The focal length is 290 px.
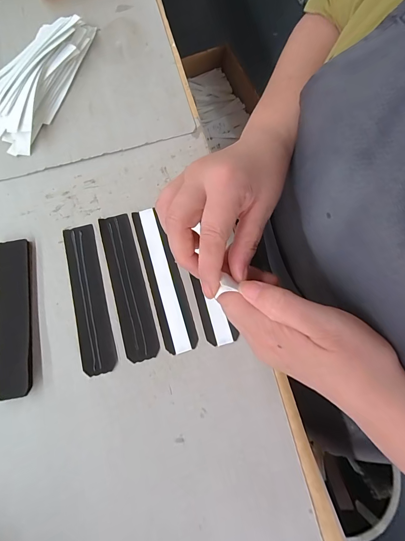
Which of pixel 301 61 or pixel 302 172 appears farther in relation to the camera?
pixel 301 61

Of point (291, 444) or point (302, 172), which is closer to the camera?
point (302, 172)

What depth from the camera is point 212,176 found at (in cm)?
19.9

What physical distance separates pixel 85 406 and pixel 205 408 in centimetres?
10.6

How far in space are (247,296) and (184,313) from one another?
0.099 m

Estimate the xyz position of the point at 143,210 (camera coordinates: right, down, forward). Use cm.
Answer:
(-6.4, -6.6, 29.8)

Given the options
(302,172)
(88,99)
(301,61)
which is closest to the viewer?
(302,172)

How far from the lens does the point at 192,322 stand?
0.294 metres

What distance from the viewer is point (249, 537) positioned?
0.291 meters

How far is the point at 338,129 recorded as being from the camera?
19.2 cm

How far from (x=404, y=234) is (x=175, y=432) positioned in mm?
238

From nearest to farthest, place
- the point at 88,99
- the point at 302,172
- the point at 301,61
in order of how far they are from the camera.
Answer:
the point at 302,172, the point at 301,61, the point at 88,99

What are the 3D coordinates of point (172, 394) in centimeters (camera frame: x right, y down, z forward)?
(-3.0, 10.4, 29.1)

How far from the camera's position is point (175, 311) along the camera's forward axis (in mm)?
296

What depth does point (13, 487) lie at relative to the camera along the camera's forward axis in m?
0.278

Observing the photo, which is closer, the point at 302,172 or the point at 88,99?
the point at 302,172

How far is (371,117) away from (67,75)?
32.7 centimetres

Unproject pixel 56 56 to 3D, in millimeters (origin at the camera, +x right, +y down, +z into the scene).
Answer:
(-174, -253, 284)

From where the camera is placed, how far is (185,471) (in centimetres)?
28.9

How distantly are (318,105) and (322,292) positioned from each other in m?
0.147

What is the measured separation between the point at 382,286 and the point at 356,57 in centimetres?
14.4

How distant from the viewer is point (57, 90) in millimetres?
296

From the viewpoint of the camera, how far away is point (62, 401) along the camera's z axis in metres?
0.283
